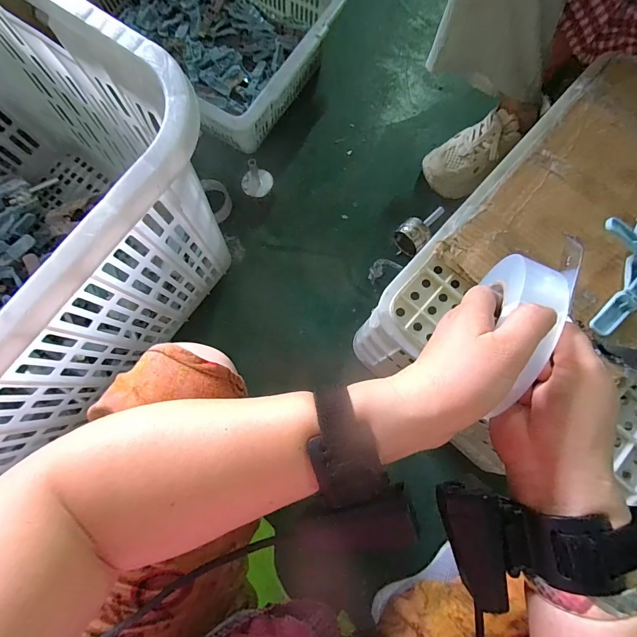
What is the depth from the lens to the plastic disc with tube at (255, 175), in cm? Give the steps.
Edge pixels: (252, 158), (252, 198)
Physical size across the view ≈ 7.6 cm
Size in pixels = 198 - 158 = 40 px
Focal length ≈ 370 px
Distance = focal length · physical size / size in pixels = 370 · 7.6 / 40 = 70.3 cm
